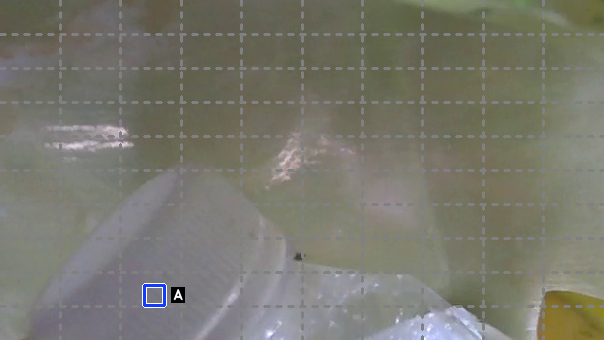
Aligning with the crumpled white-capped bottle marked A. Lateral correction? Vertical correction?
1.5 inches left and 0.5 inches up to line up with the crumpled white-capped bottle marked A.
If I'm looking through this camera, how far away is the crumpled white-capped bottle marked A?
3.1 inches or so.
